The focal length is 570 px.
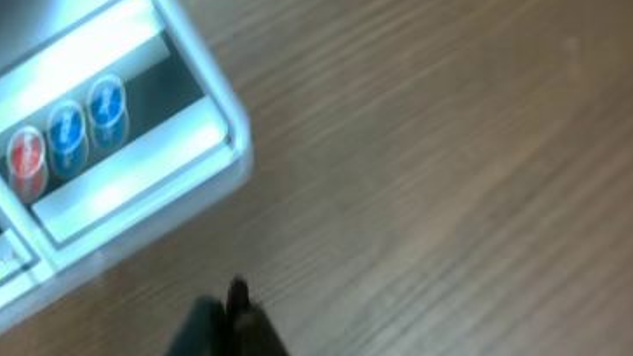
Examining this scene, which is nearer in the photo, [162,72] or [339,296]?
[162,72]

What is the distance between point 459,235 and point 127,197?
0.394 ft

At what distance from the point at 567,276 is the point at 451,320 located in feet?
0.157

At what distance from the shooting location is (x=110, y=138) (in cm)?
16.7

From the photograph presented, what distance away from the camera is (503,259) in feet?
0.733

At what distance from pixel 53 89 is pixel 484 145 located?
150 mm

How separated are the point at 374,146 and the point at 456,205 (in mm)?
38

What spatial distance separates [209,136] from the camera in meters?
0.175

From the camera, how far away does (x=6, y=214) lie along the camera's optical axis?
16.4 centimetres

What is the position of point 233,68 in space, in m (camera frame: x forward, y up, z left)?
(0.189, 0.037, 0.028)

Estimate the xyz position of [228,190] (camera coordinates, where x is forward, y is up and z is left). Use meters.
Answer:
(0.195, -0.004, 0.031)

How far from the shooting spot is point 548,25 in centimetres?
21.2

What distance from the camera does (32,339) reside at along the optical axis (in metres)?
0.188

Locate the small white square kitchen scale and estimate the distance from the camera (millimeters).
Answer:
(112, 162), 169 millimeters

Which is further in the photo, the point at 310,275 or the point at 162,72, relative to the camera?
the point at 310,275

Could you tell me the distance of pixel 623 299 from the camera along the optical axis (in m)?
0.238

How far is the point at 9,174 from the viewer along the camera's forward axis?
161mm

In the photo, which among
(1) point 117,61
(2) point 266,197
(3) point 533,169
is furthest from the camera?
(3) point 533,169
